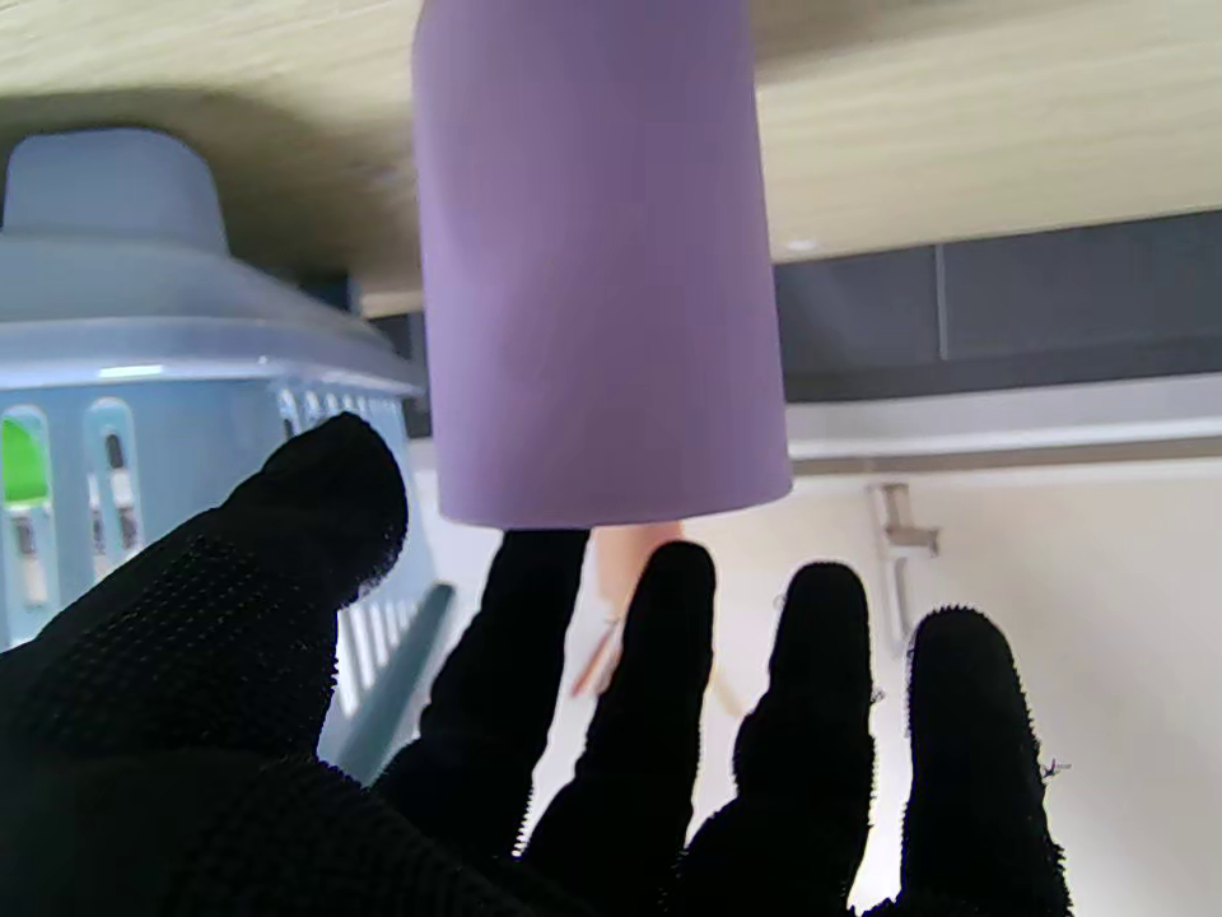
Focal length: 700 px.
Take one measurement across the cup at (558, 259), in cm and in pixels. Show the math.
True span ≈ 6.1 cm
Edge pixels: (424, 269), (769, 245)
Apparent span = √((769 - 424)² + (269 - 245)²) = 346 px
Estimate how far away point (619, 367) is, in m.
0.107
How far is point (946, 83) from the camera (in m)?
0.199
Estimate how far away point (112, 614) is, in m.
0.063
